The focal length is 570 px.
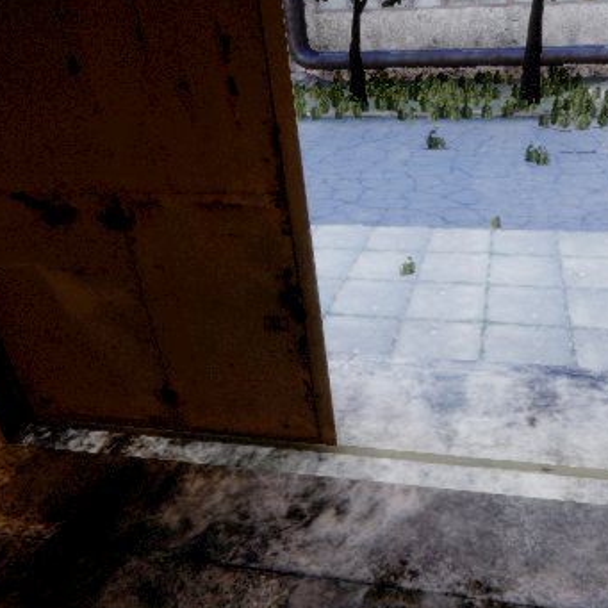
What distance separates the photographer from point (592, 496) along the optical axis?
3740 millimetres

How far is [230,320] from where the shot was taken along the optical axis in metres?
4.27

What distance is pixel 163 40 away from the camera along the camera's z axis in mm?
3408

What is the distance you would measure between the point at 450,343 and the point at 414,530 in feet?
9.59

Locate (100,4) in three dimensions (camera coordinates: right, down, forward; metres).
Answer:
(-1.11, -1.69, 3.43)

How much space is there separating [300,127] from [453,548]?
15295 millimetres

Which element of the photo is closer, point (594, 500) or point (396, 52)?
point (594, 500)

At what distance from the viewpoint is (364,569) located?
11.8 ft

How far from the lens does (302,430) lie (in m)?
4.61

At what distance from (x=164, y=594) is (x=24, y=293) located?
247cm

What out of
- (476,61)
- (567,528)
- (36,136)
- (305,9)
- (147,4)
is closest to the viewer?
(147,4)

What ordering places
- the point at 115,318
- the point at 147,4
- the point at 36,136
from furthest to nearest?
the point at 115,318
the point at 36,136
the point at 147,4

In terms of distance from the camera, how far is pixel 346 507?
4057mm

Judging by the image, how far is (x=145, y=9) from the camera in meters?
3.36

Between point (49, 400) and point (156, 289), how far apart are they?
172 cm

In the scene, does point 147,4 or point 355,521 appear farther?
point 355,521

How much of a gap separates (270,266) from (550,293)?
459 cm

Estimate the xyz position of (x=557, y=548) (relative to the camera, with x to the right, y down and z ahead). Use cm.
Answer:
(163, 157, 346)

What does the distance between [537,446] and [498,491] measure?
63 centimetres

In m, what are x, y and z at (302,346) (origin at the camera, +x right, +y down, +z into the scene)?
(0.01, 0.31, 4.19)

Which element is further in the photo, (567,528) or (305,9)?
(305,9)

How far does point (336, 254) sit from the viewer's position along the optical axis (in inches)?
350

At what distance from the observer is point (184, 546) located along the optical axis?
158 inches
